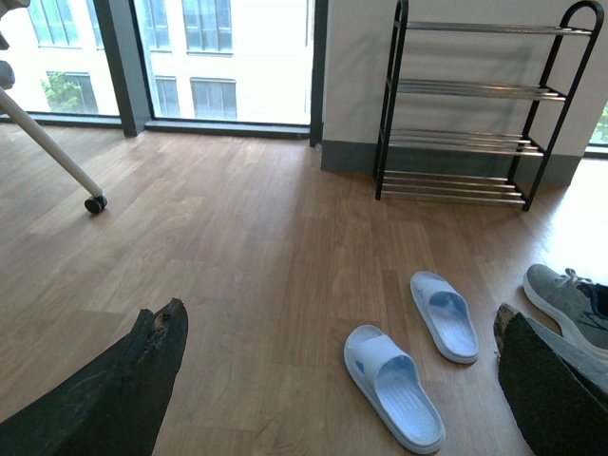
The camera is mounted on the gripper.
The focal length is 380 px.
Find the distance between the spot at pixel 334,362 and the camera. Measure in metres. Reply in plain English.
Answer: The spot at pixel 334,362 lies at roughly 0.706m from the camera.
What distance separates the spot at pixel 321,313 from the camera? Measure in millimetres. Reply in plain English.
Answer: The distance from the camera to the spot at pixel 321,313 is 806mm.
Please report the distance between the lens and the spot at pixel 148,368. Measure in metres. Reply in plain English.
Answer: The depth of the spot at pixel 148,368 is 0.079m.
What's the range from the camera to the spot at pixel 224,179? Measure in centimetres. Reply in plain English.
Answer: The range from the camera to the spot at pixel 224,179 is 137.0cm.
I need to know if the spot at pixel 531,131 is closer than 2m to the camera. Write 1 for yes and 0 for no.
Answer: 1
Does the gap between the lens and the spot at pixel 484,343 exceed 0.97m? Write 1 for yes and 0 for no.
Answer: 0
